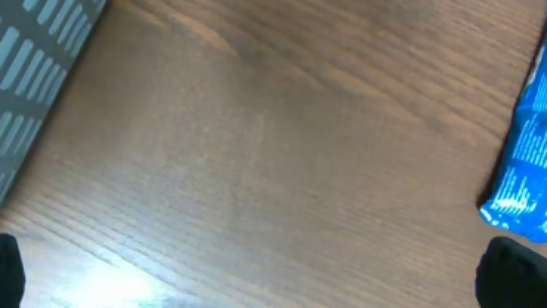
Measured left/right from the fingertips, the blue packet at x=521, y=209 sits 0.209 m to the right.
The along-axis distance from the fingertips to the blue packet works out to 0.217 m.
